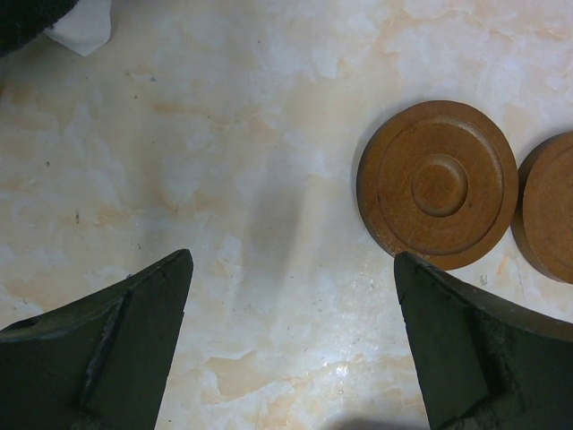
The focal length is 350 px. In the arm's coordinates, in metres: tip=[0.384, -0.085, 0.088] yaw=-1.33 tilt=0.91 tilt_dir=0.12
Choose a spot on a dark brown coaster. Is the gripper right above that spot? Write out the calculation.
Dark brown coaster: at (436, 181)
Going straight down, the gripper lands at: (277, 250)
Error right in the image ≈ 0.102 m
Error up in the image ≈ 0.044 m
Image right, in the arm's axes = (cos(yaw), sin(yaw)) = (cos(-1.33), sin(-1.33)) = (0.238, -0.971)
Image up, in the arm's axes = (-sin(yaw), cos(yaw)) = (0.971, 0.238)
Move = error right * image right + error up * image up = 0.102 * (0.238, -0.971) + 0.044 * (0.971, 0.238) = (0.067, -0.089) m
Target = tip + move = (0.384, -0.085) + (0.067, -0.089) = (0.451, -0.174) m
Length of the move = sqrt(0.067^2 + (-0.089)^2) = 0.111 m
Lined up (within 0.02 m)? 0.111 >= 0.02, so no
